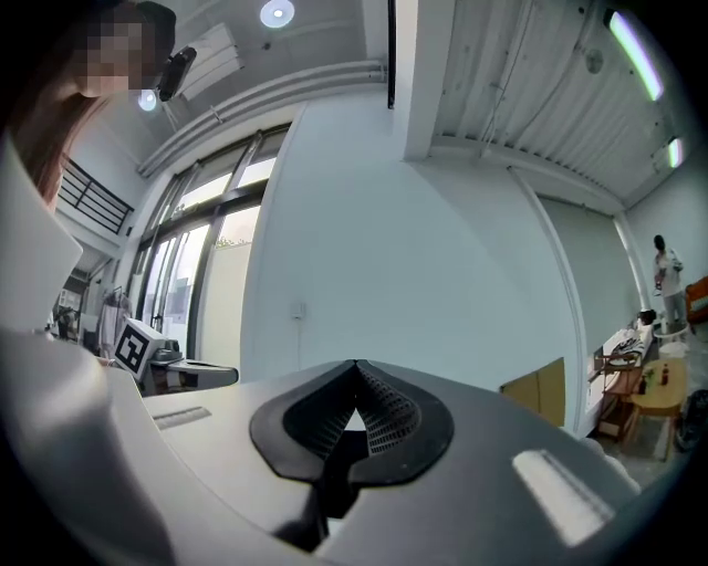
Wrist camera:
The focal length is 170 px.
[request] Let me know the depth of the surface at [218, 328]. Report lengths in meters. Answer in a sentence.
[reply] The range from the camera to the surface at [218, 328] is 1.307 m.
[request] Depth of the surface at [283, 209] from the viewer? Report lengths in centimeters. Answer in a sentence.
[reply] From where the picture was taken, the surface at [283, 209] is about 118.4 cm away.
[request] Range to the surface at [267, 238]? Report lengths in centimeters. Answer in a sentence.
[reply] The z-distance from the camera to the surface at [267, 238] is 111.2 cm.
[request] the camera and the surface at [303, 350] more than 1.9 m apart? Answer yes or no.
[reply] no
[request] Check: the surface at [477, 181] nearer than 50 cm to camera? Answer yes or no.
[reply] no
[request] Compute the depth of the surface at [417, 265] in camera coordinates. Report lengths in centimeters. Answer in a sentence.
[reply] From where the picture was taken, the surface at [417, 265] is about 91.9 cm away.
